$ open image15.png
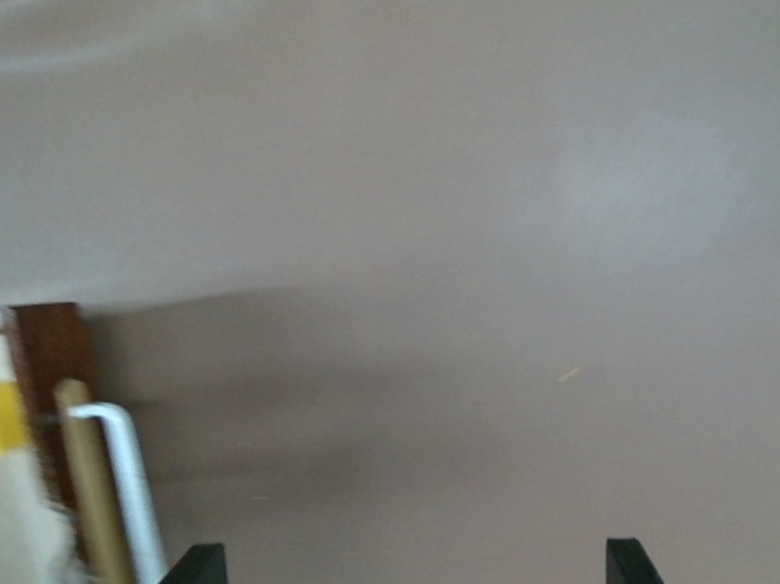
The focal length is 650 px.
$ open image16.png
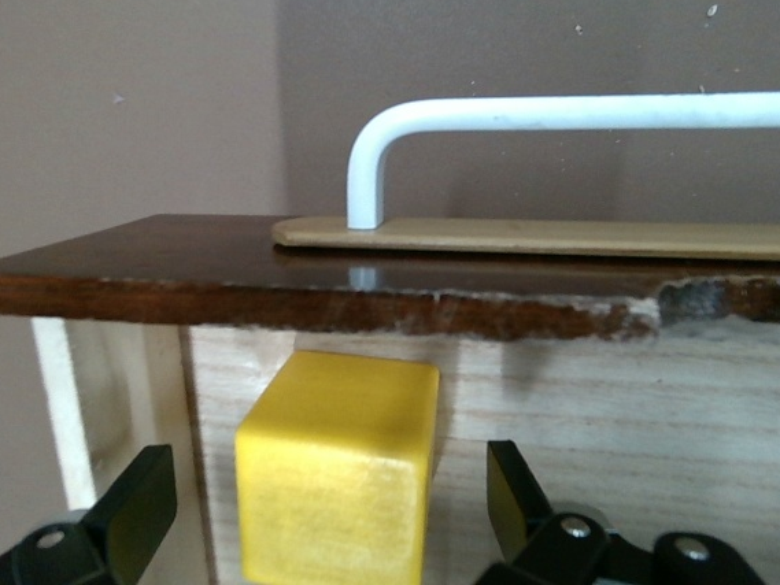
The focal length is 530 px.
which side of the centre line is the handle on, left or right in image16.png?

right

